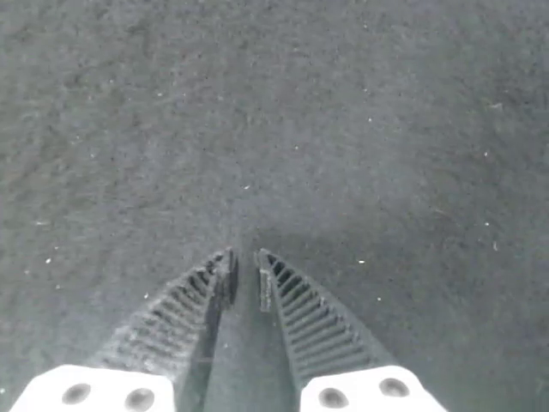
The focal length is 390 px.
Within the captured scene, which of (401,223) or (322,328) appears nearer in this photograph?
(322,328)

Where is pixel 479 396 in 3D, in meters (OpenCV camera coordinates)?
(0.071, 0.065, 0.131)

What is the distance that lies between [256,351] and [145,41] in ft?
0.370

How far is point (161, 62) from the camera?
0.452 ft

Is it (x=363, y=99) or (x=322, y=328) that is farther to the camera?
(x=363, y=99)

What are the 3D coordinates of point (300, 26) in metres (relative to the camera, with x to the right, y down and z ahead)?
(0.011, -0.063, 0.139)

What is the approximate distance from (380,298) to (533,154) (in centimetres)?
7.4

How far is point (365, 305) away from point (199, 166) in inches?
2.94

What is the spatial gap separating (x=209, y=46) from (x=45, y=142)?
0.066m

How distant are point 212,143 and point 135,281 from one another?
0.177ft

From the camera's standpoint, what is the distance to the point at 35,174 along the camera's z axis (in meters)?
0.134

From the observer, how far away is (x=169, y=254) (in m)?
0.133

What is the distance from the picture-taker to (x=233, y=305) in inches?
4.93

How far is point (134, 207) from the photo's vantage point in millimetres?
134

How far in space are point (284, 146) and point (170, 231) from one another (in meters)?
0.049

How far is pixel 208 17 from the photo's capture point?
13.9 cm

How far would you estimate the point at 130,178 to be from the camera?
5.30 inches

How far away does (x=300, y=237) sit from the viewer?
0.442 ft

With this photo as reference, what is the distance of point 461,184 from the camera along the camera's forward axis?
0.447 feet

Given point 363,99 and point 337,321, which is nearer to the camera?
point 337,321

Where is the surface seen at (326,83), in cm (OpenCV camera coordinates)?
(2.0, -4.2, 13.8)
